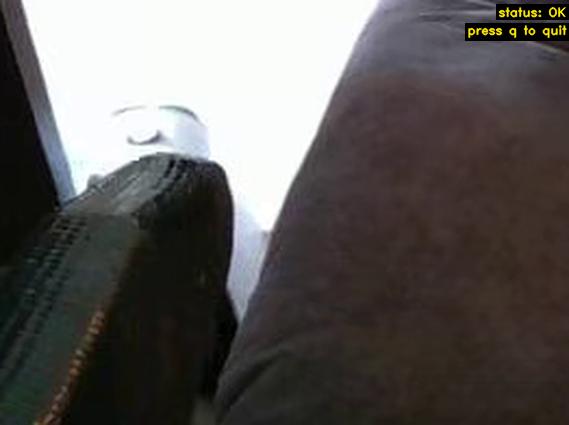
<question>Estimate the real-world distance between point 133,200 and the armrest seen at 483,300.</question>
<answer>About 359 millimetres</answer>
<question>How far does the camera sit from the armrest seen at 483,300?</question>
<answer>About 424 millimetres</answer>
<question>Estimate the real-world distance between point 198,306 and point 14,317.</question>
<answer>About 27 millimetres</answer>
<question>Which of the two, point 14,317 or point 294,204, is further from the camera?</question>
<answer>Point 294,204</answer>
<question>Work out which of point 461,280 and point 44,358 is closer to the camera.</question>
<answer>Point 44,358</answer>
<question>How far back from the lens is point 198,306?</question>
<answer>About 94 millimetres</answer>
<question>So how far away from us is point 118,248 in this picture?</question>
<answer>About 76 millimetres</answer>
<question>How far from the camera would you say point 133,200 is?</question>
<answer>About 86 millimetres</answer>
